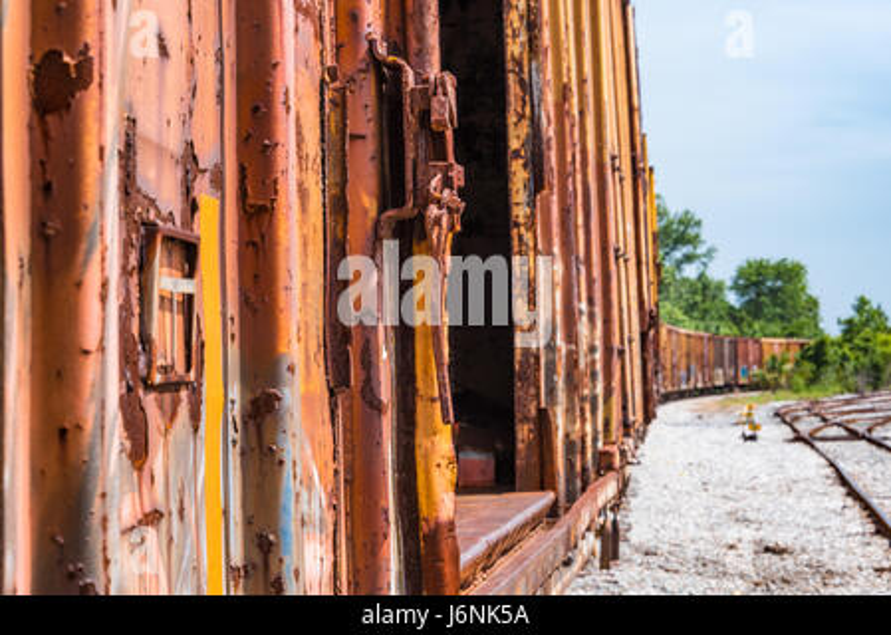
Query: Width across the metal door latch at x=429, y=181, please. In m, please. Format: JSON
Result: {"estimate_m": 0.130}
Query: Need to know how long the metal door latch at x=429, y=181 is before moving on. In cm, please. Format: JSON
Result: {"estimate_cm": 85.0}
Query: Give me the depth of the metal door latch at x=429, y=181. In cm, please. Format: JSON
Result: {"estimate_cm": 337.6}
